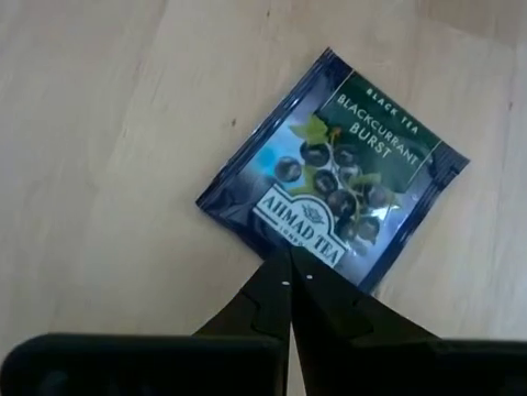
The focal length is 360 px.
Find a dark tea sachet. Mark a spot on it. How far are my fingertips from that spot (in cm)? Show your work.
Where the fingertips would meet: at (277, 264), depth ≈ 11.0 cm
Dark tea sachet: at (331, 183), depth ≈ 12.0 cm
Ahead = object depth − fingertip depth = 12.0 − 11.0 = 1.0 cm
Right of the fingertips ≈ 1.9 cm
Down from the fingertips ≈ -2.5 cm
Total distance = √(ahead² + right² + down²) = √(1.0² + 1.9² + (-2.5)²) = 3.3 cm
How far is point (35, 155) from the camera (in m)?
0.113
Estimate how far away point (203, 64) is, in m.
0.127
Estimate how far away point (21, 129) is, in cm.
11.4
